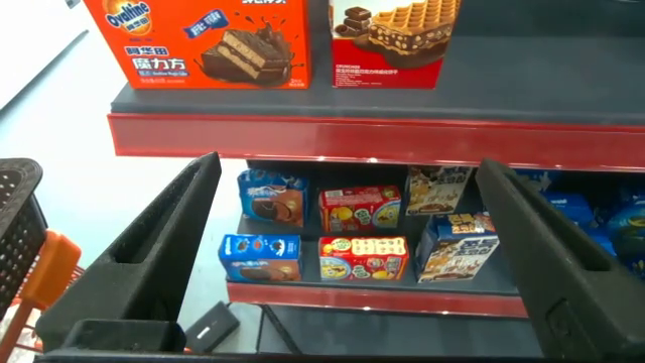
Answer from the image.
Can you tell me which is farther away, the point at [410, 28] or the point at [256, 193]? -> The point at [256, 193] is deeper.
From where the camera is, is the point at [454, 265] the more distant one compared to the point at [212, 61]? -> Yes
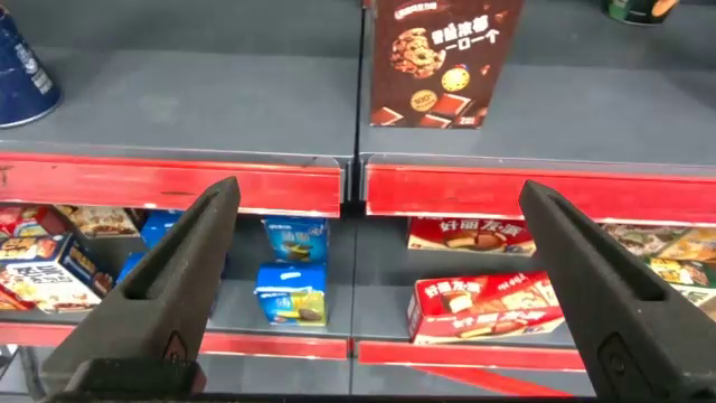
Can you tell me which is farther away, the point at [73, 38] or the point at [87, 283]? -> The point at [87, 283] is deeper.
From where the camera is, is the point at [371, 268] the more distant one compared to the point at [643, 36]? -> Yes
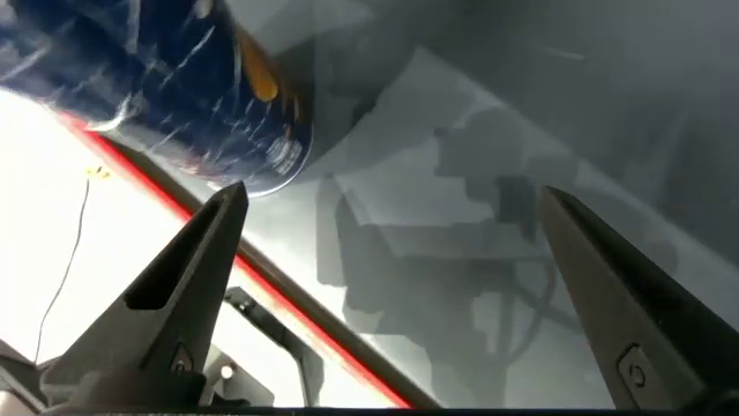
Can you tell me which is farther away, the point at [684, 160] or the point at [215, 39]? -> The point at [684, 160] is deeper.
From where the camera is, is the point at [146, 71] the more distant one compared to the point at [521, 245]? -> No
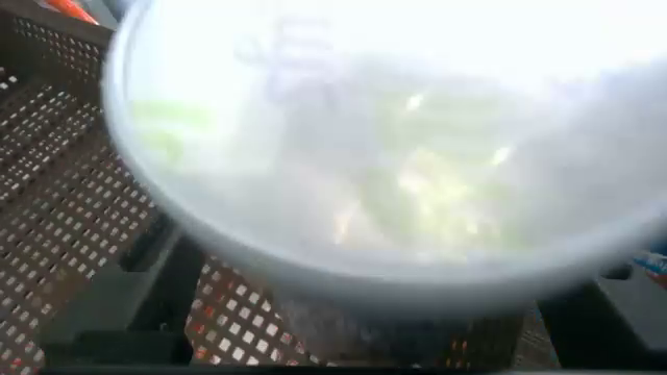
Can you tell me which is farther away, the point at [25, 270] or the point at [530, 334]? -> The point at [25, 270] is deeper.
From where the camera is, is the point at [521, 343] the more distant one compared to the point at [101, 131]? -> No
